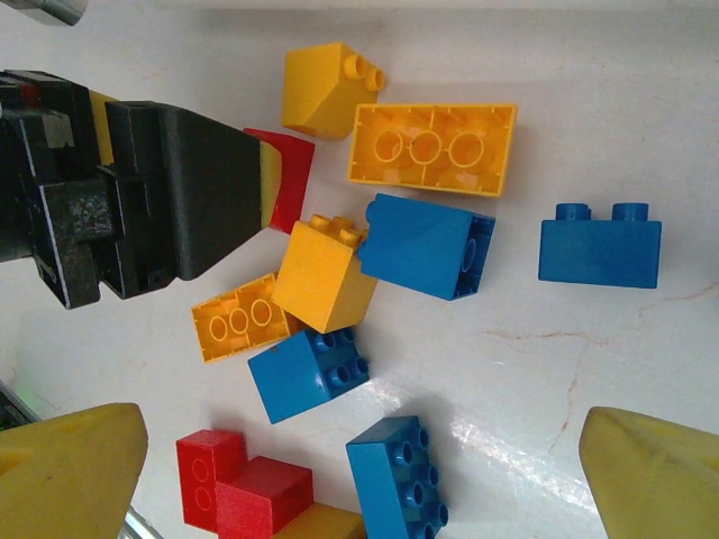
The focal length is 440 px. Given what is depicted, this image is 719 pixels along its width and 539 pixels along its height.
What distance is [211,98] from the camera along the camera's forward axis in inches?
10.11

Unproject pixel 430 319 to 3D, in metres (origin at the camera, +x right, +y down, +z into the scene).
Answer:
(0.032, 0.022, 0.191)

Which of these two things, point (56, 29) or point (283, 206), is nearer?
point (283, 206)

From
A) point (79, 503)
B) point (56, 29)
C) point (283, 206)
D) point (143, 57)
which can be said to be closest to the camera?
point (79, 503)

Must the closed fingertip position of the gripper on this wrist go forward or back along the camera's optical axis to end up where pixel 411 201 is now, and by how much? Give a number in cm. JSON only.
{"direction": "forward", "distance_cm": 6.6}

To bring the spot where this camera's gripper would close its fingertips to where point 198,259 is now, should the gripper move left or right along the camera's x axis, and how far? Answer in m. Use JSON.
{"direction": "left", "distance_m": 0.059}

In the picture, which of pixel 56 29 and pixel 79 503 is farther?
pixel 56 29

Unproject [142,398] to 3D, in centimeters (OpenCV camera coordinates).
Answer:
(-15.0, 9.0, 30.6)

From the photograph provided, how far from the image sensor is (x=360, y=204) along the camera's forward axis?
0.207 m

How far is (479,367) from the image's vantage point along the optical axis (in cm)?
18.1

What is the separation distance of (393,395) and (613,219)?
118 mm

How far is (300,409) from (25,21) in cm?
41.3

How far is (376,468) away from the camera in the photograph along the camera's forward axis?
172 mm

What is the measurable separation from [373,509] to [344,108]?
0.544 feet

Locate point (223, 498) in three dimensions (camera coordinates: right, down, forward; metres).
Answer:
(-0.068, 0.115, 0.221)

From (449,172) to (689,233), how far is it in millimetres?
81

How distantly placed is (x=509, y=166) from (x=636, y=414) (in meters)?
0.109

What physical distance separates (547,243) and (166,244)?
128 millimetres

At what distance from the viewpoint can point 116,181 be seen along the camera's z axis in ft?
0.444

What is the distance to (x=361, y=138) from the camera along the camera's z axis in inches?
7.17

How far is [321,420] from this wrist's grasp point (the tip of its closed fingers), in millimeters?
139

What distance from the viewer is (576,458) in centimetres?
16.3

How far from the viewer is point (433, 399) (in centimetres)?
19.2

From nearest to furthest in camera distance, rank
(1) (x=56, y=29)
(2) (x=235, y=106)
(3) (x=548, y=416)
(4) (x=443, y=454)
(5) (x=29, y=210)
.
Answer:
(5) (x=29, y=210) → (3) (x=548, y=416) → (4) (x=443, y=454) → (2) (x=235, y=106) → (1) (x=56, y=29)

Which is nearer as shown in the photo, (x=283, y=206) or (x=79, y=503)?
(x=79, y=503)

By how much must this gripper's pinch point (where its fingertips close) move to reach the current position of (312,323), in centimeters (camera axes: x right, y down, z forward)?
(-2.0, -1.1, 9.1)

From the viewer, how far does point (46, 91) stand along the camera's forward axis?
5.61 inches
